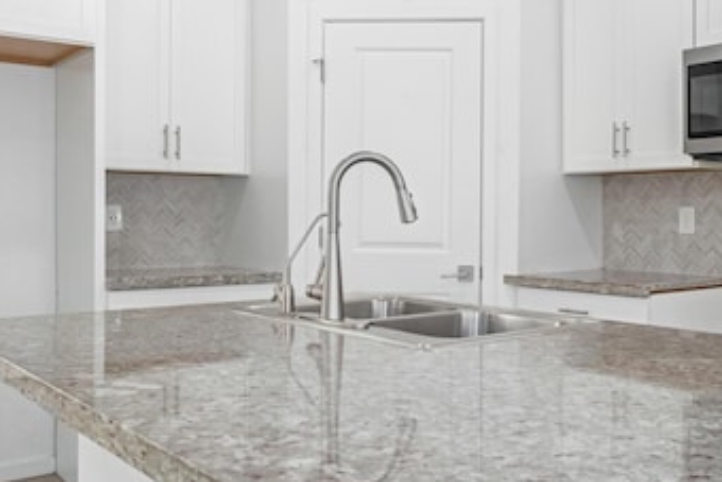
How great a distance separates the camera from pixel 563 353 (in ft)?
4.51

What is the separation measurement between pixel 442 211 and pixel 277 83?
3.05ft

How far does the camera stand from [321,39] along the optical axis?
367 cm

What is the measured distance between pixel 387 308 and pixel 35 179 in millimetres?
2215

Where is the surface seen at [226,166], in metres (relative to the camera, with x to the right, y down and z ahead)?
(-0.61, -0.34, 3.92)

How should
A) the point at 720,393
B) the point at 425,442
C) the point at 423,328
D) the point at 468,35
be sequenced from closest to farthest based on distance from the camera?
the point at 425,442 → the point at 720,393 → the point at 423,328 → the point at 468,35

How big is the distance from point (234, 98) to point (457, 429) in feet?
10.6

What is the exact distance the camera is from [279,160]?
149 inches

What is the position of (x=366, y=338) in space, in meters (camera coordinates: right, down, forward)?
(0.01, 0.17, 1.53)

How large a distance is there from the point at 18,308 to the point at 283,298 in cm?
223

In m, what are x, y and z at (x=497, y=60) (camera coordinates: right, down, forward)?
(0.59, -0.78, 3.58)

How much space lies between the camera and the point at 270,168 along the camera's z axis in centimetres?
384

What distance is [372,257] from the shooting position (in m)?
3.67

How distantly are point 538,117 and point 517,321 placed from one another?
1.98 metres

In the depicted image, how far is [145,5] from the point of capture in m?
3.66

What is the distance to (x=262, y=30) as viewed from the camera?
12.8 feet

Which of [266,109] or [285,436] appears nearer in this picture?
[285,436]

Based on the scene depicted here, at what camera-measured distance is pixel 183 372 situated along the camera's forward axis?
4.06ft

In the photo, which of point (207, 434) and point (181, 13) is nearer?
point (207, 434)

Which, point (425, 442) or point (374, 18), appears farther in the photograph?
point (374, 18)

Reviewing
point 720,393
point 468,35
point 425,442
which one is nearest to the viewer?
point 425,442

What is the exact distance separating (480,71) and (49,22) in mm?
1700

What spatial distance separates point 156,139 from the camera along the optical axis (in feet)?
12.2
